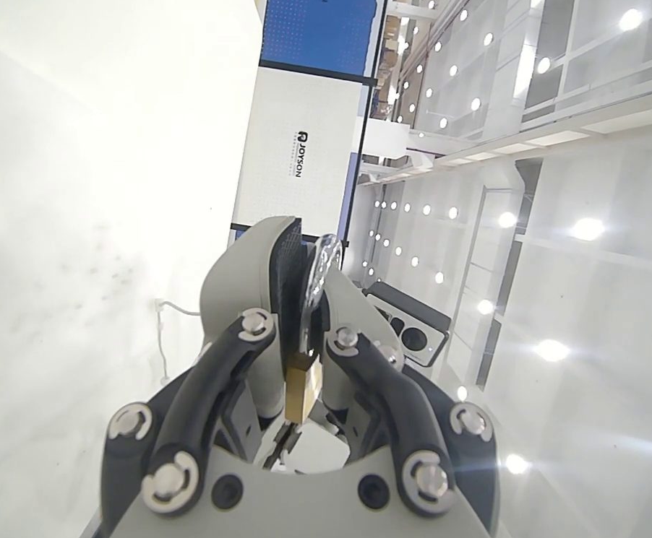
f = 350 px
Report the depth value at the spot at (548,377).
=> 693.1 cm.
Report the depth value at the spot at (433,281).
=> 990.3 cm.
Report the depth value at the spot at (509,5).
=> 654.9 cm.
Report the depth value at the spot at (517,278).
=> 774.5 cm.
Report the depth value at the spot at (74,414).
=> 24.7 cm.
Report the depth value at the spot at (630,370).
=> 563.9 cm.
